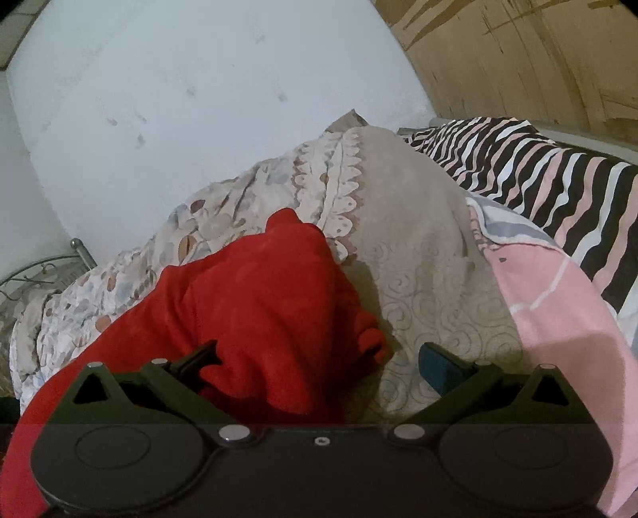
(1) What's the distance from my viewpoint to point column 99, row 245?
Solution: Roughly 1.627m.
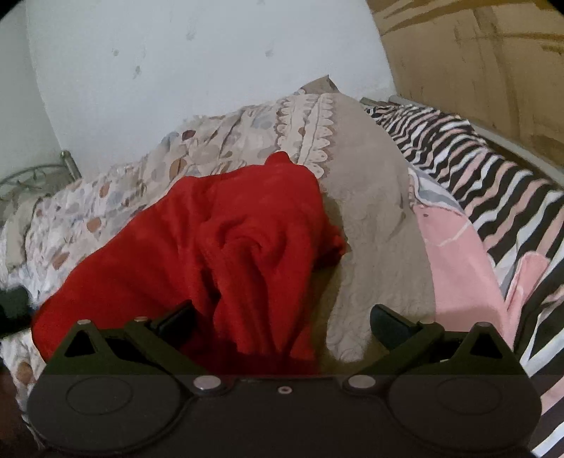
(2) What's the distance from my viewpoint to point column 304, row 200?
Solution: Roughly 0.182m.
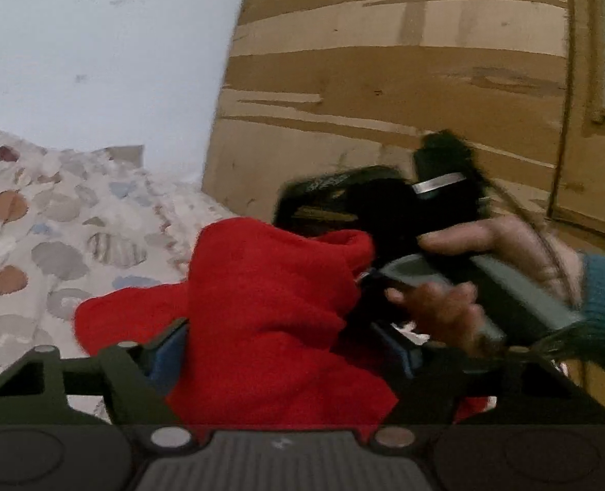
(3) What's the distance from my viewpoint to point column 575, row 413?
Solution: Roughly 0.058m.
